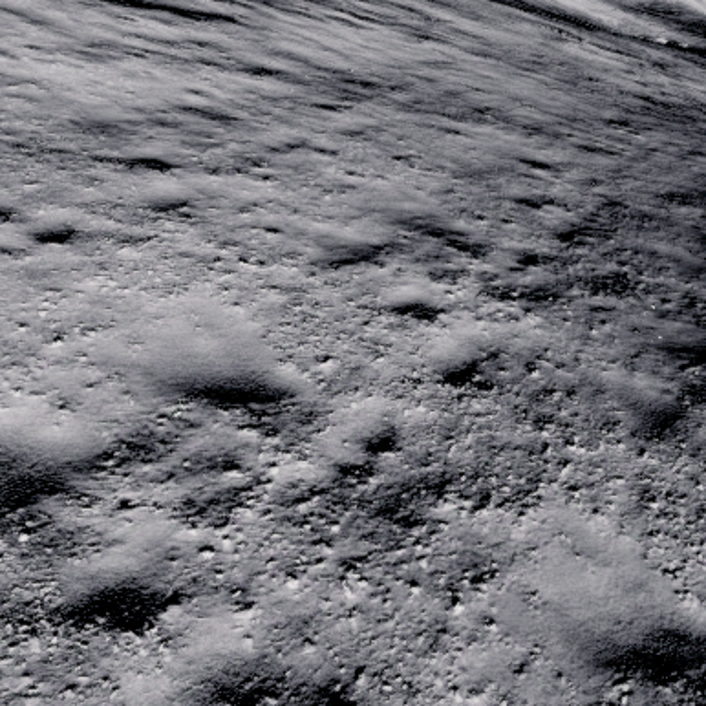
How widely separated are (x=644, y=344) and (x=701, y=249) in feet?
12.5

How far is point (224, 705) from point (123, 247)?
4.68 metres

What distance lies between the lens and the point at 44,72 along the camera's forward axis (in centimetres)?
937

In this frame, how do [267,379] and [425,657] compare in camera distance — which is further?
[267,379]

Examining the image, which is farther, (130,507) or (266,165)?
(266,165)

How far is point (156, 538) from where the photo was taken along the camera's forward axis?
4564mm

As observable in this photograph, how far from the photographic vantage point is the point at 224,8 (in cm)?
1369

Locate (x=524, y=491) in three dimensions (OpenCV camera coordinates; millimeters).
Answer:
(1577, 1248, 5215)

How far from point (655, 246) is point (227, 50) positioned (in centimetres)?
904

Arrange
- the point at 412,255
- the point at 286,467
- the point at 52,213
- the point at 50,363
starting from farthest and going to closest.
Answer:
the point at 412,255 > the point at 52,213 > the point at 50,363 > the point at 286,467

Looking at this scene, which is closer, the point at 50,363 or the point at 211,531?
the point at 211,531

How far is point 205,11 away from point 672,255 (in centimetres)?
1116

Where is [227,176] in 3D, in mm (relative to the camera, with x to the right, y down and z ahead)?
(-1654, -2438, 8238)

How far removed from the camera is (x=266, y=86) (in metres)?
10.9

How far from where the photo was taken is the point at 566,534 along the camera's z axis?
4947 millimetres

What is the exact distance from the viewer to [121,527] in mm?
4588

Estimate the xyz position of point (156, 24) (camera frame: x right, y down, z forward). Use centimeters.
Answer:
(-377, -647, 1186)

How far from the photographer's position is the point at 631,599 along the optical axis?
15.1 ft

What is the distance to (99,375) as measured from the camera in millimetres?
5481

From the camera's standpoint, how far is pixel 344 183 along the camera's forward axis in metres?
8.76

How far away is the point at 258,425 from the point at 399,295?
99.2 inches

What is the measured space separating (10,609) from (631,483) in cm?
498

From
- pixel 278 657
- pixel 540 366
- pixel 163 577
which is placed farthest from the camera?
pixel 540 366
